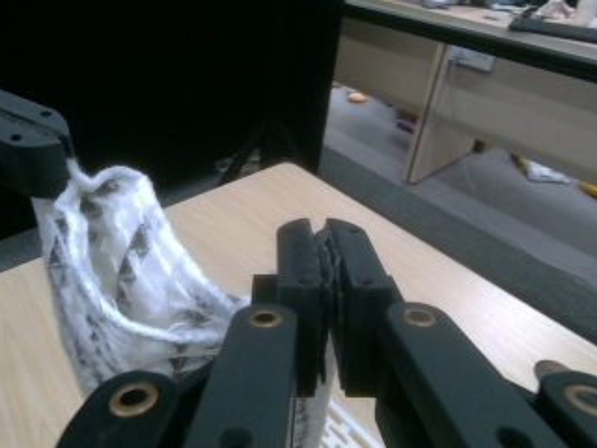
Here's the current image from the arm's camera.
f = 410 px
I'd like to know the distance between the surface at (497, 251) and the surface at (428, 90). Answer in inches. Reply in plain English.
The surface at (497, 251) and the surface at (428, 90) sit about 27.6 inches from each other.
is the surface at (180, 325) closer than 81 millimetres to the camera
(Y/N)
N
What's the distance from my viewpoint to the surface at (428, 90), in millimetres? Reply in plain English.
The surface at (428, 90) sits 1696 millimetres from the camera.
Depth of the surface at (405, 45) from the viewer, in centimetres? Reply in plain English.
The surface at (405, 45) is at a depth of 169.8 centimetres.
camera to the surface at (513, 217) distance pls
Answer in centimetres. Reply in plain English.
In this image, the depth of the surface at (513, 217) is roughly 177.1 centimetres.
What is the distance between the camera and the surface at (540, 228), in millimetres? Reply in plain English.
Along the camera's viewing axis, the surface at (540, 228) is 1723 millimetres out.
